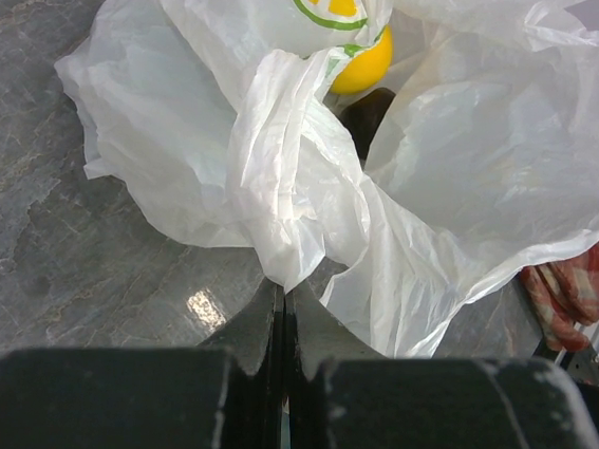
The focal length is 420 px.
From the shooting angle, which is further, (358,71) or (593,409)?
(593,409)

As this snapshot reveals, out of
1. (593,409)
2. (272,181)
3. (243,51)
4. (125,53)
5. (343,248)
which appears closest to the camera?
(272,181)

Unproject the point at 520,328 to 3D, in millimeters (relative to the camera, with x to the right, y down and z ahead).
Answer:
(274, 129, 516)

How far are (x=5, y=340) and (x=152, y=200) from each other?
0.126 metres

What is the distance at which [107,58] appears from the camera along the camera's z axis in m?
0.248

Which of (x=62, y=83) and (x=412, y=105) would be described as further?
(x=412, y=105)

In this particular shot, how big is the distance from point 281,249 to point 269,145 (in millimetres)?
35

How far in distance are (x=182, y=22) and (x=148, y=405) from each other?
0.245m

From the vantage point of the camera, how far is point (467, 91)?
0.964 ft

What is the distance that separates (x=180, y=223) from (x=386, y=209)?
0.144 meters

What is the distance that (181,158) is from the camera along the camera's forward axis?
9.40 inches

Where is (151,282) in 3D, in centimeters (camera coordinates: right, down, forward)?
(-10.9, 4.3, 30.1)

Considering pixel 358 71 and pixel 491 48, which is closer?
pixel 491 48

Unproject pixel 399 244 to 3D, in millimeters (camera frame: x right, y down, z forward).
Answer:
(48, 10, 200)

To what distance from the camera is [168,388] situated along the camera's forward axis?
0.032 metres

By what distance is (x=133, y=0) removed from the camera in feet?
0.836

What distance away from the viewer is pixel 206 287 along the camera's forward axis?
32.2 cm

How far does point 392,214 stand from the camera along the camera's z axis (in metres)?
0.200

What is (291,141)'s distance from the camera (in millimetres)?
137

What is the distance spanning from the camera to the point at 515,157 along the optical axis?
0.854ft

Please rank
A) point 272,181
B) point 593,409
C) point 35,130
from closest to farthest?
point 272,181, point 35,130, point 593,409

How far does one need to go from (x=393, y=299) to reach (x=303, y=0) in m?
0.176

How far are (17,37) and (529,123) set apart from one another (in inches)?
13.54
